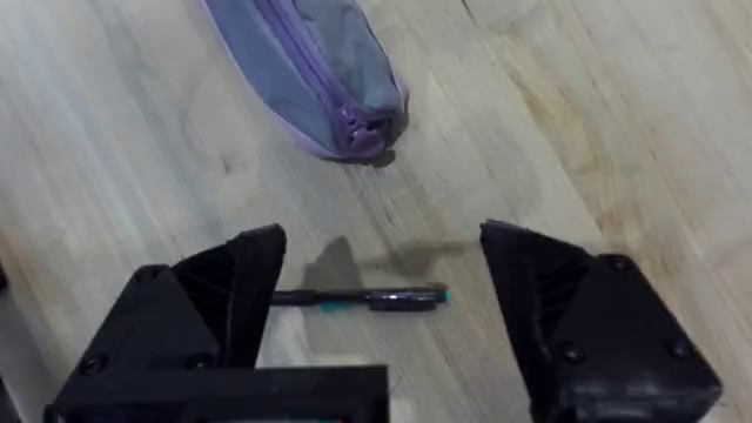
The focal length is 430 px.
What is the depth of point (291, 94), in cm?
23.9
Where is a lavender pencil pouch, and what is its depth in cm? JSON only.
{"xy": [311, 60], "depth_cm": 22.7}
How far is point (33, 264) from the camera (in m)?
0.33
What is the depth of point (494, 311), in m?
0.30
